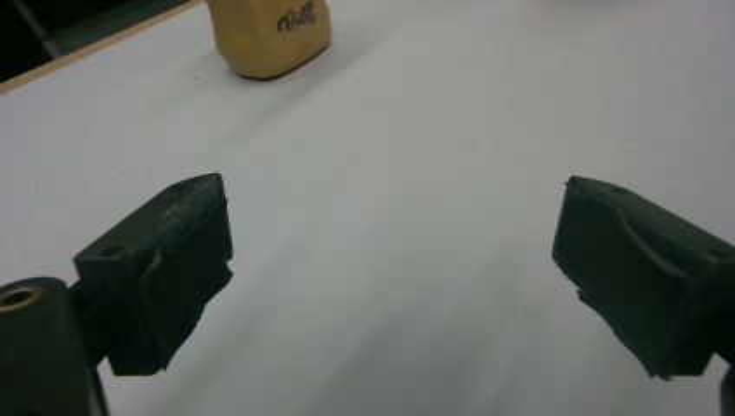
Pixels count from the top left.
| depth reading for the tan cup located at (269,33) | 9.4 in |
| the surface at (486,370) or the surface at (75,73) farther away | the surface at (75,73) |
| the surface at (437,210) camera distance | 6.4 in |
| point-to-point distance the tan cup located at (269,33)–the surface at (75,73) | 8.0 in |
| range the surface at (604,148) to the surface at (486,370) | 4.8 in |
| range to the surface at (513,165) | 6.9 in |
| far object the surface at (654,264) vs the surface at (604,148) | the surface at (604,148) |
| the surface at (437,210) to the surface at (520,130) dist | 2.7 in |
